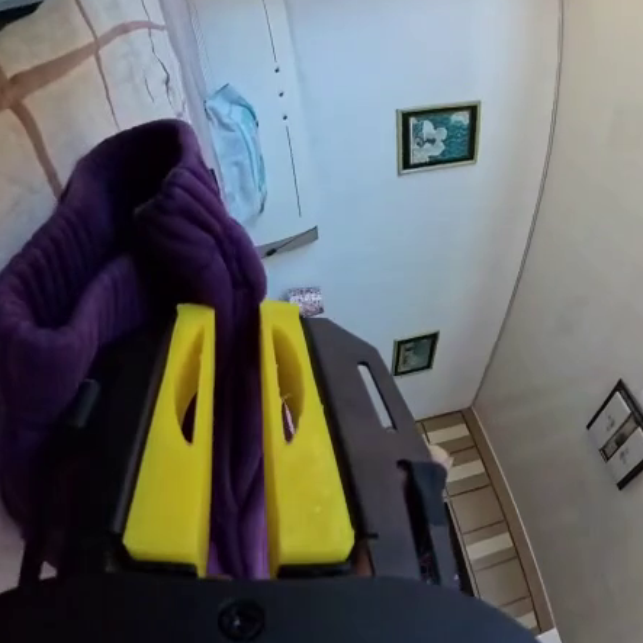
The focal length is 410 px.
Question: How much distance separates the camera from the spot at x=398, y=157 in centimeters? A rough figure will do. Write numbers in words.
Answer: Three hundred eight centimetres.

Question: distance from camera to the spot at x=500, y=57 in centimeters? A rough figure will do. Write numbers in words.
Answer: Two hundred sixty-five centimetres.

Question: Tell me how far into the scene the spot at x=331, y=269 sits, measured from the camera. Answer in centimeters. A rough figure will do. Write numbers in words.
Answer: Three hundred sixty-seven centimetres.

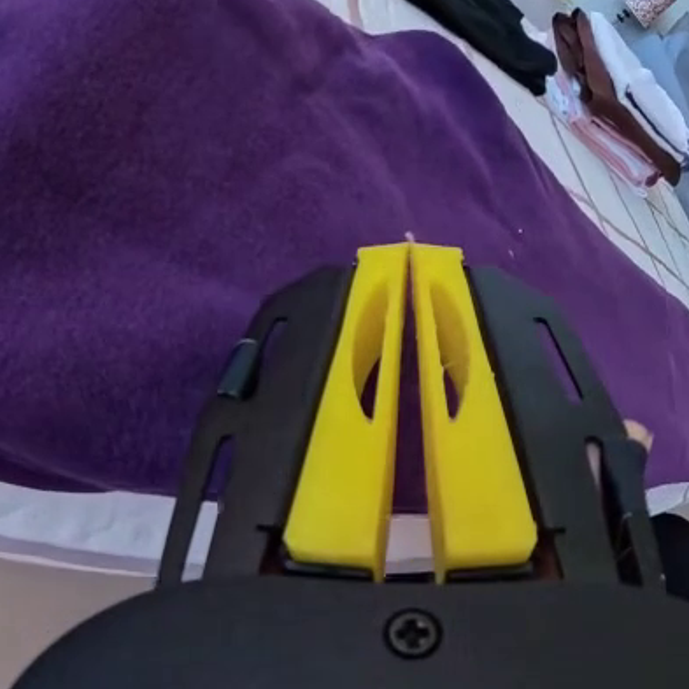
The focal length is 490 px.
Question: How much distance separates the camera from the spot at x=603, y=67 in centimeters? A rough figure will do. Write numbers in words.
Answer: Seventy-five centimetres.

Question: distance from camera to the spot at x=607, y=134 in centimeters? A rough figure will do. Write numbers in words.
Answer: Eighty-two centimetres.

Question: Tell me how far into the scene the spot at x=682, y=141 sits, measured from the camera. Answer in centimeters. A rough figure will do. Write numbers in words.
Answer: Eighty-four centimetres.

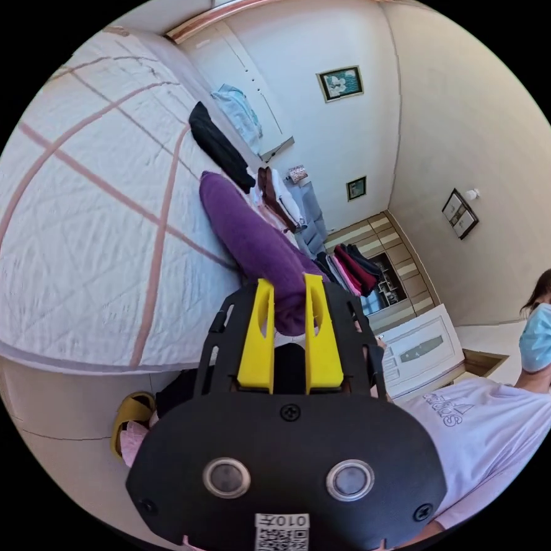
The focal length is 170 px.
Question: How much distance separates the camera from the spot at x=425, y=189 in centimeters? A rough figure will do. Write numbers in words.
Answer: Two hundred sixty-three centimetres.

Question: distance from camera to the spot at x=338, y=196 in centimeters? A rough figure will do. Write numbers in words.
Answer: Three hundred eighty-five centimetres.

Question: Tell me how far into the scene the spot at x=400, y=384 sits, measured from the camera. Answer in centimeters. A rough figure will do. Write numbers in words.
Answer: Two hundred one centimetres.

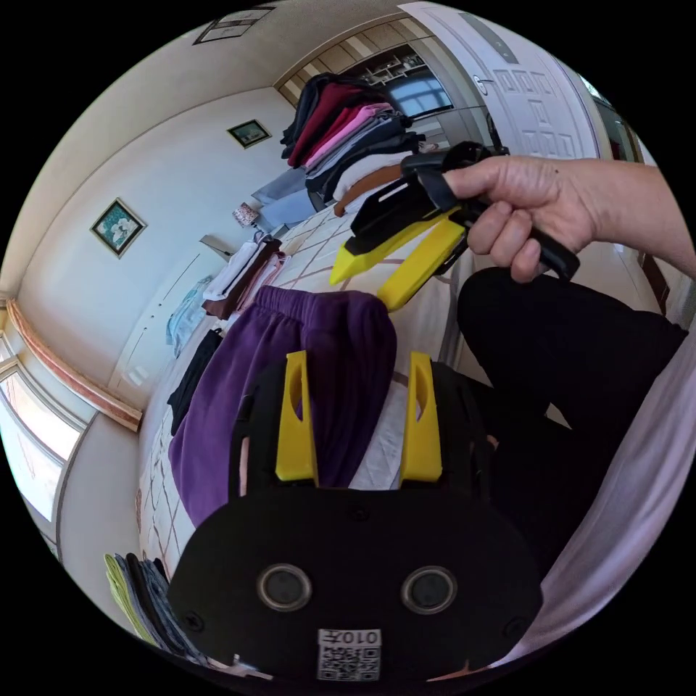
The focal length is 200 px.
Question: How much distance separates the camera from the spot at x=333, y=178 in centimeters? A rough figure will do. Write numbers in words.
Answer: Sixty-two centimetres.

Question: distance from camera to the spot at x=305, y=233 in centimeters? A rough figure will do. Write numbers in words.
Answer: Ninety-eight centimetres.

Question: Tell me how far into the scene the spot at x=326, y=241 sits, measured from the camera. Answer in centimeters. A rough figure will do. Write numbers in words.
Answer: Seventy-one centimetres.

